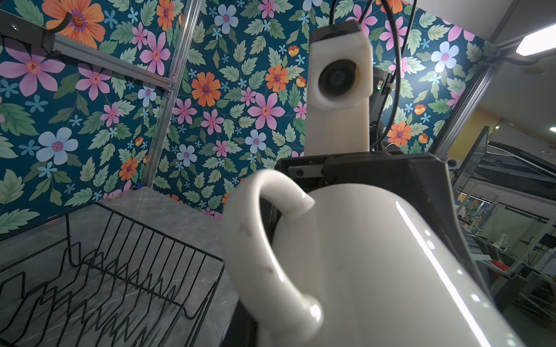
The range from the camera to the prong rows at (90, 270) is 17in.
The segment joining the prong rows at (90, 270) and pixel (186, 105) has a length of 23in.
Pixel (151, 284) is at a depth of 18in.
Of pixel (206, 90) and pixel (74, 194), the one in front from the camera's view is pixel (74, 194).
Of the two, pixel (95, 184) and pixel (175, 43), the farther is pixel (175, 43).
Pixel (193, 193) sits 33in from the camera.
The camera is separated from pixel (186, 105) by 31in.
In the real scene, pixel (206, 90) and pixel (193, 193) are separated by 16in, point to point.
